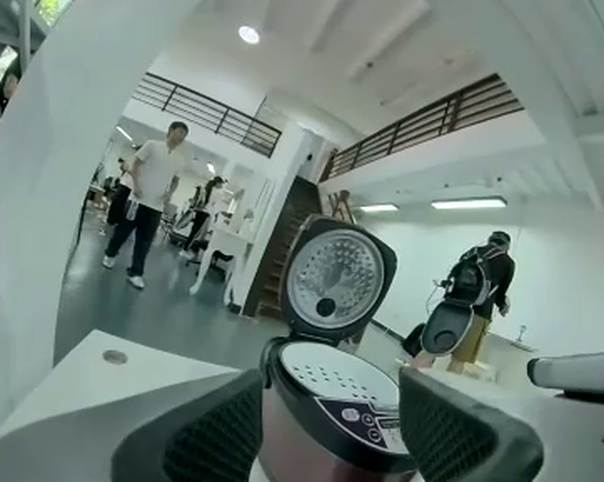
### Estimate depth: the spot at pixel <202, 90>. (Unit: m) Tell me briefly.
Looks like 5.55m.

### Estimate the distance between the camera and the spot at pixel <421, 215>. (Unit: m) Tell me briefly.
Around 4.35m.

### Need to know if the spot at pixel <406, 25> is further from the camera than the spot at pixel <274, 129>.
Nope

### Quick check: how far is the spot at pixel <406, 25> from the spot at pixel <202, 90>? (Unit: m) Answer in a sentence.
It comes to 4.74m.

### If you measured from the camera, how much farther would the spot at pixel <336, 129> be than the spot at pixel <281, 429>? (Unit: m) Answer in a sentence.
The spot at pixel <336, 129> sits 6.10m further back.

### What depth does the camera see the spot at pixel <399, 187> at? (Unit: m) Tell me briefly.
About 4.14m.

